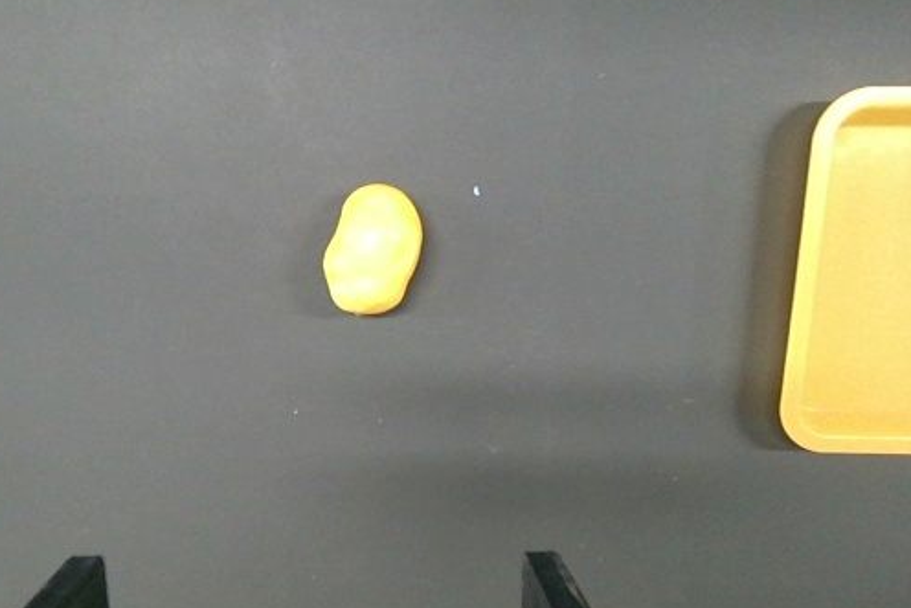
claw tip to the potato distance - 354 mm
